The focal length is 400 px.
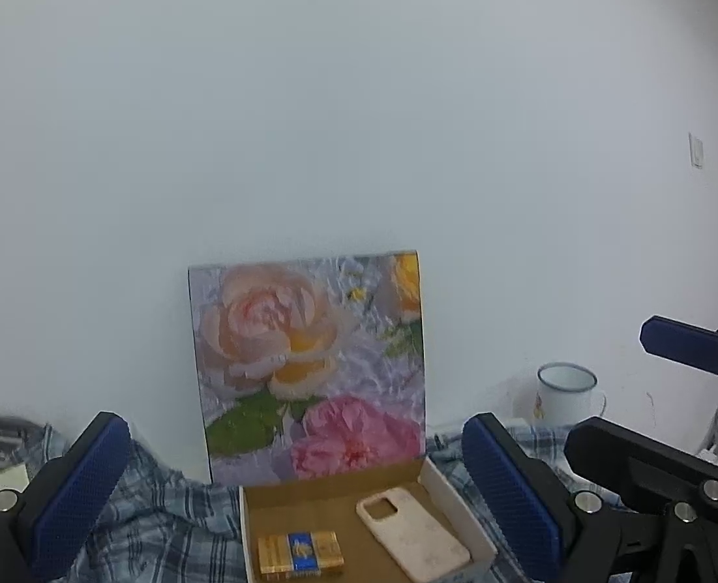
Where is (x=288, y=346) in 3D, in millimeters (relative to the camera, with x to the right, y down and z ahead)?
(-87, 69, 491)

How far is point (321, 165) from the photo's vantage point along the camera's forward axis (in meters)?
0.496

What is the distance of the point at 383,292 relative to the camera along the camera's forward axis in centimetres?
52.0

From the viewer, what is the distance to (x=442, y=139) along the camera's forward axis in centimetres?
53.9

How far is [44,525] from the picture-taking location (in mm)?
48

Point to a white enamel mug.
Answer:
(566, 394)

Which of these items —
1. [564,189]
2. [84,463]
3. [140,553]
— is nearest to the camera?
[84,463]

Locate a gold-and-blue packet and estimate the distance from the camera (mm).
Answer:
[300, 555], 341 mm

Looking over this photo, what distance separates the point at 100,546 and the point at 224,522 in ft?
0.498

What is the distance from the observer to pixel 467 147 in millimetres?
553

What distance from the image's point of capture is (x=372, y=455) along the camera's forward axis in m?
0.513

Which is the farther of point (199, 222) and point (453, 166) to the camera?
point (453, 166)

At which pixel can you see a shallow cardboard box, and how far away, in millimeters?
(454, 495), 415 millimeters

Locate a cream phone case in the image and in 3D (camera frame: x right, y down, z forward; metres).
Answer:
(413, 536), at (0.070, 0.270, 0.385)

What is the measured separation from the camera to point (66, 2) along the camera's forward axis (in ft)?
1.099

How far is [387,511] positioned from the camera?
1.408 feet

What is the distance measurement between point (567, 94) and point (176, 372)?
0.792 metres

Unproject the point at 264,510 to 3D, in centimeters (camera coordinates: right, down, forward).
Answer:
(-10.6, 26.4, 42.0)

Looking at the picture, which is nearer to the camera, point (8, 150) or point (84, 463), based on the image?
point (84, 463)

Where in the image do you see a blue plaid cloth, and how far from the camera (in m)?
(160, 570), 0.290 m

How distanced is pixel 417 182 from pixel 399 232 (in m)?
0.075

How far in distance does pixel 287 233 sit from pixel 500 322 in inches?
14.55
